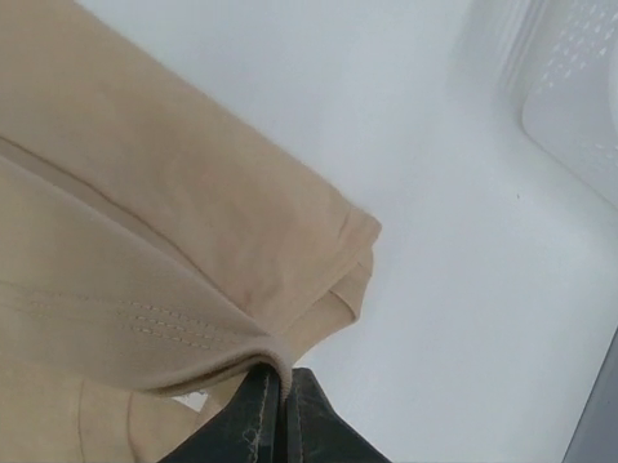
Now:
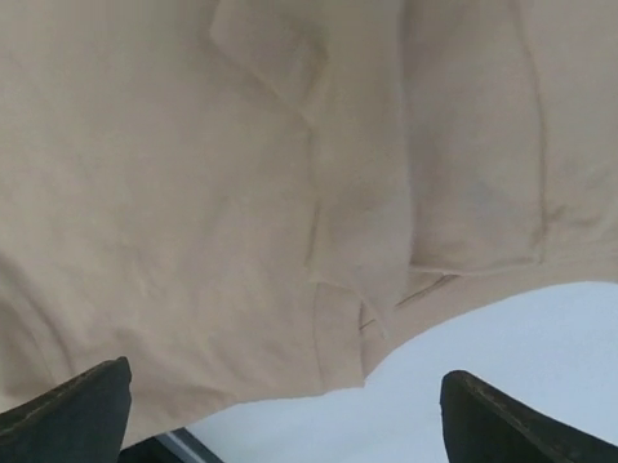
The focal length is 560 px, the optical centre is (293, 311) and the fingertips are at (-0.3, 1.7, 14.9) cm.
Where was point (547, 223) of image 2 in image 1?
[247, 310]
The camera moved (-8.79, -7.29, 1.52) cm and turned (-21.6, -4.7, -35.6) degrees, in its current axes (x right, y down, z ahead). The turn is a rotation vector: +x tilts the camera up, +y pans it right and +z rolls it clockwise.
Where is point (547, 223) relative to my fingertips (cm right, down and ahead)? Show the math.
In image 1: (247, 310)
Lens distortion: small
With the camera's turn undone = (247, 310) rotated by (21.6, 4.7, 35.6) degrees = (366, 88)
Disparity in x = 366 − 547 = -181 px
Pixels from centre = 366 − 293 = 73 px
Depth = (focal length × move right − pixels from centre × move ahead) ÷ disparity = (560 × (-8.79) − 73 × 1.52) ÷ (-181) = (-4922.4 − 110.96) ÷ (-181) = -5033.36 ÷ (-181) = 27.8 cm
Right of the camera = (x − centre x) × depth ÷ focal length = (547 − 293) × 27.8 ÷ 560 = 12.6 cm
Down from the camera = (y − centre y) × depth ÷ focal length = (223 − 311) × 27.8 ÷ 560 = -4.4 cm
From the fingertips = (right, down, depth) − fingertips = (12.6, -4.4, 27.8) − (-0.3, 1.7, 14.9) = (12.9, -6.1, 12.9) cm
Between the fingers? no
